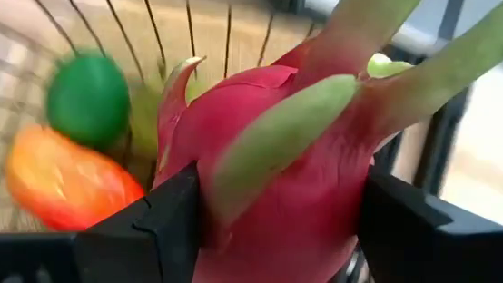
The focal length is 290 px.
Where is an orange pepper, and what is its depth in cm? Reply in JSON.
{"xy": [72, 186], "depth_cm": 21.6}
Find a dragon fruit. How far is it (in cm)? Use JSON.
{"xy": [281, 132], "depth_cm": 7.2}
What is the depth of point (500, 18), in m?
0.07
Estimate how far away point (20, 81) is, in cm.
30.7
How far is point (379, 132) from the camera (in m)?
0.08
